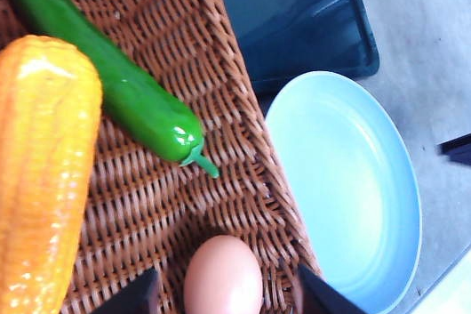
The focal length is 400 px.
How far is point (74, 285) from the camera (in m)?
0.205
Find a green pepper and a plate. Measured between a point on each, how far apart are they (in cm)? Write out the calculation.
Green pepper: at (158, 120), depth ≈ 21.5 cm
Plate: at (339, 147), depth ≈ 37.2 cm
Gap across the image ≈ 13.9 cm
Depth gap = 37.2 − 21.5 = 15.7 cm
Straight-line distance = √(gap across the image² + depth gap²) = √(13.9² + 15.7²) = 21.0 cm
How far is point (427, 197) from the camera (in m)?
0.458
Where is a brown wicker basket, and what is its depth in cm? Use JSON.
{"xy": [154, 209], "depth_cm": 24.1}
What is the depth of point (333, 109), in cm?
37.3
